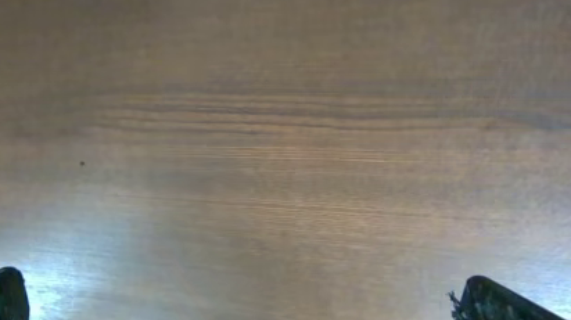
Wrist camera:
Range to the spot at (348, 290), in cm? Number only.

41.3

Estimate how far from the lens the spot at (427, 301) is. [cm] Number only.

39.7

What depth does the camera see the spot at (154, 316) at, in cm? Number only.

46.6

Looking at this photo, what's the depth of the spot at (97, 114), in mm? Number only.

464

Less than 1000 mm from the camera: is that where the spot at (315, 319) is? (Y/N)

Y

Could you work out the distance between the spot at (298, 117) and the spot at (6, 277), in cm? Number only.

33.8

